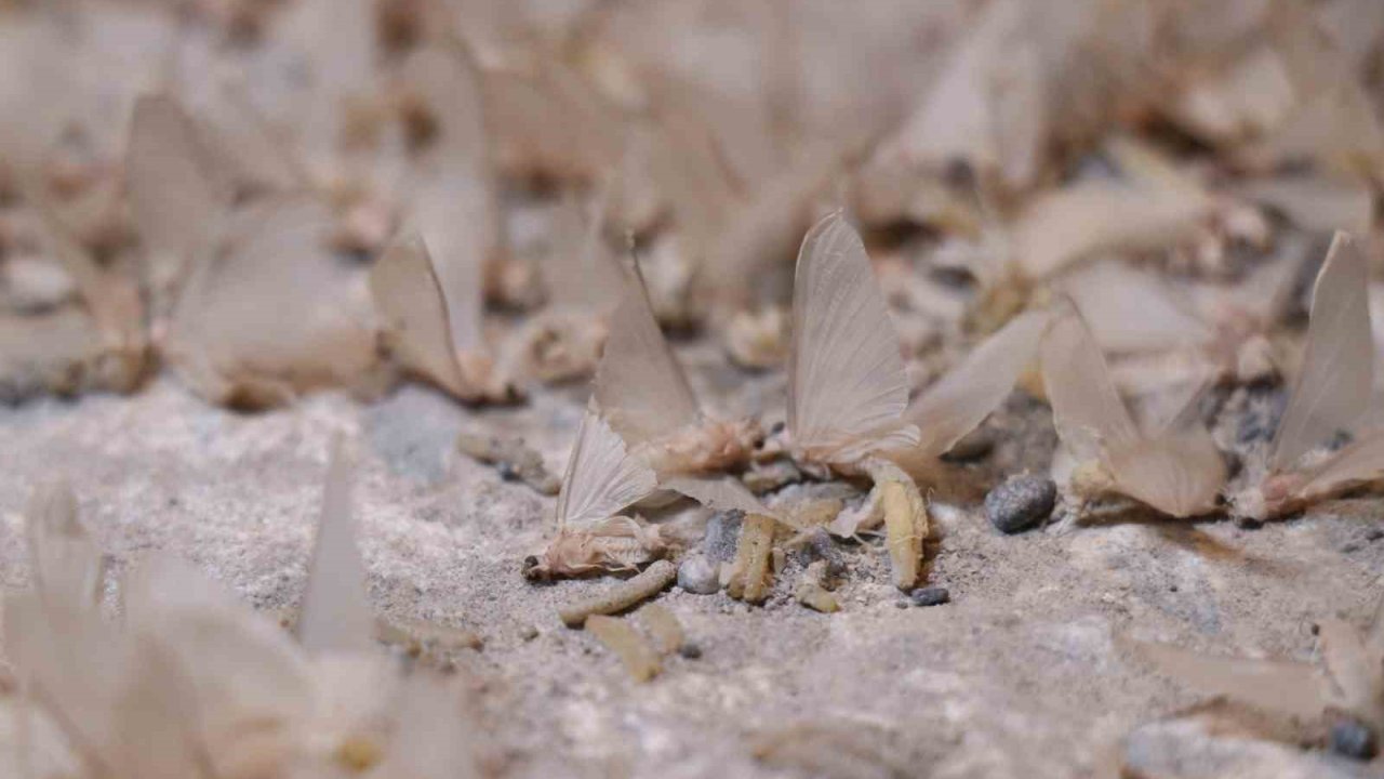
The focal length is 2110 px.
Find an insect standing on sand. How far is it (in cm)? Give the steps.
Pixel: (876, 391)
Edges: (824, 220), (915, 582)
Apparent size = sqrt((915 - 824)**2 + (582 - 220)**2) = 373 px
True size ~ 1.9 cm
Distance from the camera = focal length * true size / apparent size = 2110 * 1.9 / 373 = 10.7 cm
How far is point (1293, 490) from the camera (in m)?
0.107
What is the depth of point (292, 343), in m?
0.125
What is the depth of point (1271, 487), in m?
0.108
